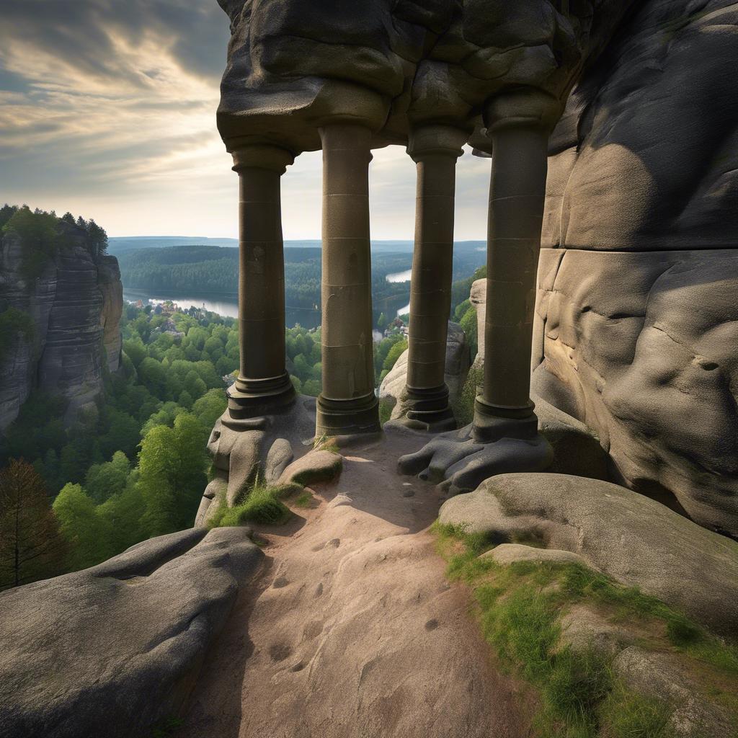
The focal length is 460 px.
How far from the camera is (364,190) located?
11.1 m

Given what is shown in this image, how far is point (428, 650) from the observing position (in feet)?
15.1

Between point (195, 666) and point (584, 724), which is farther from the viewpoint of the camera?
point (195, 666)

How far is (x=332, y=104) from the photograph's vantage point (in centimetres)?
1023

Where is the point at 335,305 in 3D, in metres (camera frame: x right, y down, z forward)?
(-0.83, -1.58, 11.30)

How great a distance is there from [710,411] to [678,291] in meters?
2.43

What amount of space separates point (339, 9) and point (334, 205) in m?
3.86

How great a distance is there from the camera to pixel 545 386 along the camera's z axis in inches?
537

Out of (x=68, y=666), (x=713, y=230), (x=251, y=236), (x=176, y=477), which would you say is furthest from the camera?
(x=176, y=477)

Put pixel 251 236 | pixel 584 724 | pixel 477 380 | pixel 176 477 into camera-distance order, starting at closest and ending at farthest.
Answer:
pixel 584 724 < pixel 251 236 < pixel 477 380 < pixel 176 477

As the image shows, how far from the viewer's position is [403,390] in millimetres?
16078

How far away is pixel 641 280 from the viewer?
9867 mm

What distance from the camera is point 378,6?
977 cm

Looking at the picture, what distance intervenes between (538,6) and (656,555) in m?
10.6

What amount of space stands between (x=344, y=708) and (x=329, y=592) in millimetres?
1862

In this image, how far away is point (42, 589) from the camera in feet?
17.1

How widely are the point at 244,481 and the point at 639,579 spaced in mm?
9811

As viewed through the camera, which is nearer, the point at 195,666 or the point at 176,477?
the point at 195,666

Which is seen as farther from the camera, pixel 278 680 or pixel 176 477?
pixel 176 477

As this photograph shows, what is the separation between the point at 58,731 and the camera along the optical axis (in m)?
3.59

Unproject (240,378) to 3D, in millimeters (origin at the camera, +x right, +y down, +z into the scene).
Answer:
(-4011, 303, 14195)

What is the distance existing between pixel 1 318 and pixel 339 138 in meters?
74.6

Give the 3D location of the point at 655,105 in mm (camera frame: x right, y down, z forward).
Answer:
(6242, -5740, 9922)
